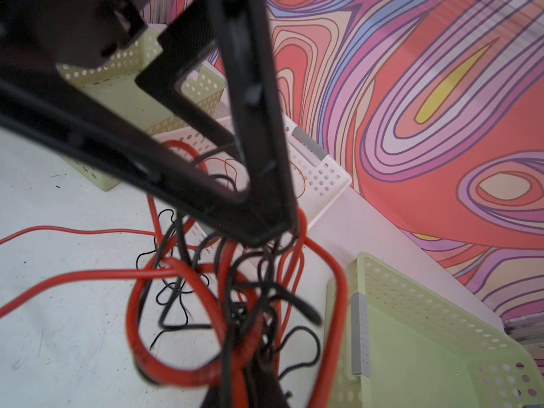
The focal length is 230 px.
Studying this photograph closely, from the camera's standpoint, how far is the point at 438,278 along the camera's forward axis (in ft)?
1.80

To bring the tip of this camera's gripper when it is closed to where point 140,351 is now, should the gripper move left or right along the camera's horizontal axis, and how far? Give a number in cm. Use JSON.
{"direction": "left", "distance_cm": 3.3}

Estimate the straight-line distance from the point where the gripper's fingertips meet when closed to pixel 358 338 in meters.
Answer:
0.20

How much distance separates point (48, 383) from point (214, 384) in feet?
0.73

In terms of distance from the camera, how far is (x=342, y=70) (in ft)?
1.79

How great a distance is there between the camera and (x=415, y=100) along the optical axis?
51.4 centimetres

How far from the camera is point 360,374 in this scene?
231mm

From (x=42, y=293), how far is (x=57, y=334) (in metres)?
0.04

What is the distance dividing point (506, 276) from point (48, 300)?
806mm

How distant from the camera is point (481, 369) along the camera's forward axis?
410mm

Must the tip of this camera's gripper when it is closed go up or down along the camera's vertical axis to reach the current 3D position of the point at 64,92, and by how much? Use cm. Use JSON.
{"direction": "up", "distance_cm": 7.1}

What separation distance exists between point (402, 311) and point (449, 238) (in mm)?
291

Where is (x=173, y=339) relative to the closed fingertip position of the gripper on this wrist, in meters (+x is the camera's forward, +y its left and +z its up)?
(0.139, 0.092, -0.086)

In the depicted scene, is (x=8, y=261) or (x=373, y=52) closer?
(x=8, y=261)

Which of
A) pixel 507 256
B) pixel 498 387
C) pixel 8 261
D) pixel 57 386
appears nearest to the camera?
pixel 57 386

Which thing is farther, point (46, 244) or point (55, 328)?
point (46, 244)

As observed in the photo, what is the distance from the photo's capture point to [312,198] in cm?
48.1

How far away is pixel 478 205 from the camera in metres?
0.54

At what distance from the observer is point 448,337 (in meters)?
0.41

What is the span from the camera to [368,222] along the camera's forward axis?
1.801 ft

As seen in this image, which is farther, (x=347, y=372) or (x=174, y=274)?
(x=347, y=372)

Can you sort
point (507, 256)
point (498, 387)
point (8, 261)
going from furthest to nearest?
point (507, 256), point (498, 387), point (8, 261)

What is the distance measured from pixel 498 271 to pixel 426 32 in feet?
1.61

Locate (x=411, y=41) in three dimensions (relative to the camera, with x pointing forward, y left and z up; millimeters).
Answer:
(479, -261, 291)

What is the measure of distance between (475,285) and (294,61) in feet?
2.15

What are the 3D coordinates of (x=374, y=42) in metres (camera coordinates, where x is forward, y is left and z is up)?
(0.502, -0.204, 0.310)

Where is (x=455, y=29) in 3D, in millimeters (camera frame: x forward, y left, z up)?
(449, -313, 286)
